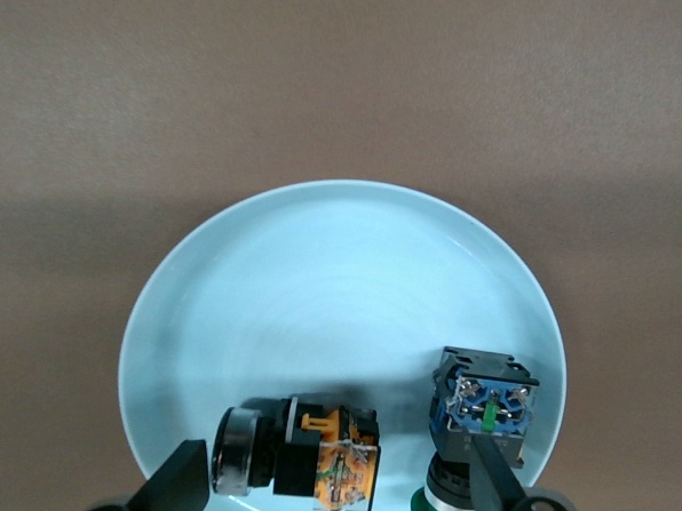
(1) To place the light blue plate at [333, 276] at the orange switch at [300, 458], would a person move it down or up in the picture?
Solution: down
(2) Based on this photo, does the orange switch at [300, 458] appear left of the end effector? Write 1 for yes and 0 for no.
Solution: 1
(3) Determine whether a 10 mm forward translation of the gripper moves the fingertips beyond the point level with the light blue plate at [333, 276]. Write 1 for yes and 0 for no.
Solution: 0
